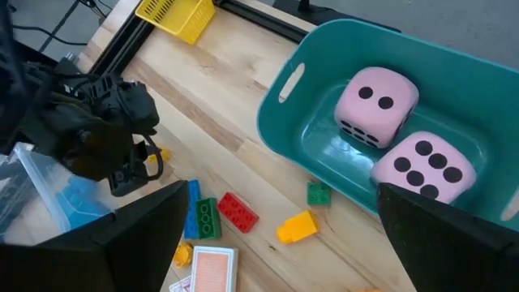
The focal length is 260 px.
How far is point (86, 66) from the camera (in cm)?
67.7
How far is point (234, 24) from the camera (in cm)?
53.9
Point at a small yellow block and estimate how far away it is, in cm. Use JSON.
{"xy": [300, 227], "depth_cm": 36.4}
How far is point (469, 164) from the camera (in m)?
0.275
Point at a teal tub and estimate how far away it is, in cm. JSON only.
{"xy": [467, 109], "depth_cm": 31.9}
